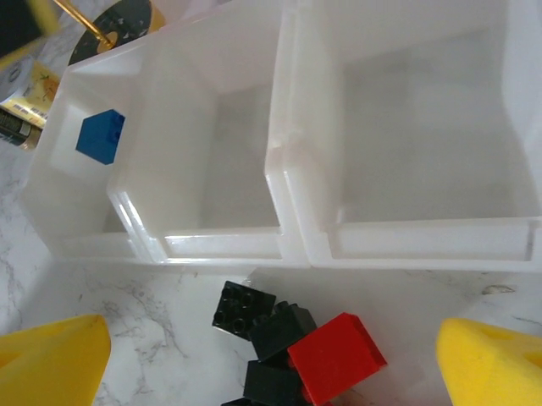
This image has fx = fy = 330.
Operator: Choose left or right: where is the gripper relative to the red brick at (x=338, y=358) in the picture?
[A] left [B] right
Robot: A
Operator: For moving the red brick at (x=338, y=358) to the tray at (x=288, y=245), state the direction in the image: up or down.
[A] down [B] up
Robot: B
